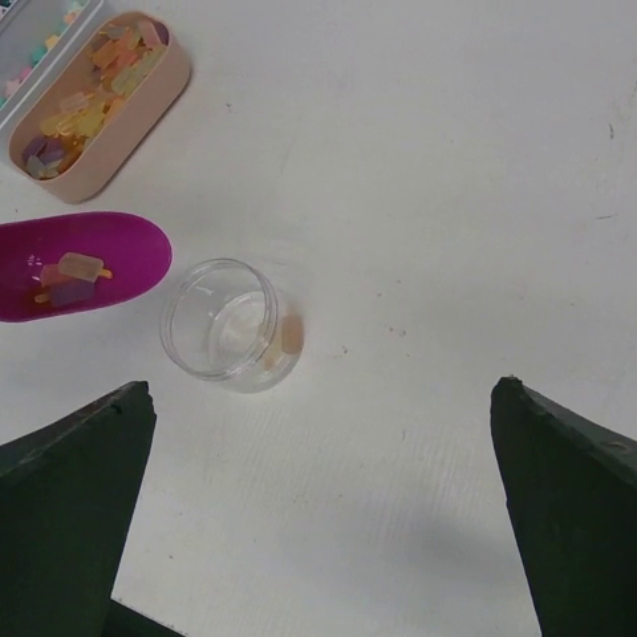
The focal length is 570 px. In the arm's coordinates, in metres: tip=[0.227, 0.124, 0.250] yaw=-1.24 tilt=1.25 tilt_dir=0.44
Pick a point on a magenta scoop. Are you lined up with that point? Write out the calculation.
Magenta scoop: pixel (8, 251)
Going straight down, the gripper lands at: (435, 477)
Gap right in the picture: about -0.227 m
Gap up in the picture: about 0.123 m
Picture right, in the arm's axes = (cos(yaw), sin(yaw)) = (cos(-1.24), sin(-1.24)) = (0.325, -0.946)
Picture up, in the arm's axes = (-sin(yaw), cos(yaw)) = (0.946, 0.325)
Move = gap right * picture right + gap up * picture up = -0.227 * (0.325, -0.946) + 0.123 * (0.946, 0.325) = (0.043, 0.255) m
Goal = tip + move = (0.227, 0.124) + (0.043, 0.255) = (0.270, 0.379) m
Distance to move = sqrt(0.043^2 + 0.255^2) = 0.259 m
Lined up (within 0.02 m)? 0.259 >= 0.02, so no
